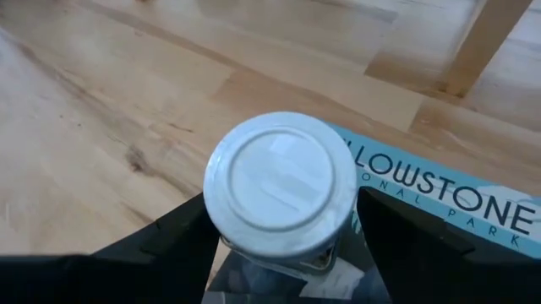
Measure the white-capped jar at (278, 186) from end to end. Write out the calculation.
Physical size: about 4.6 cm
Edge pixels: (204, 186), (356, 186)
Size in pixels = 356 - 204 = 152 px
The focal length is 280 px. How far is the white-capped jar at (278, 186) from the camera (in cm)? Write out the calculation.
Depth = focal length * physical size / size in pixels = 280 * 4.6 / 152 = 8.5 cm
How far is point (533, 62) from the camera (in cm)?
21.1
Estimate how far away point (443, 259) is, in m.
0.065
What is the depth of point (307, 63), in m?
0.253
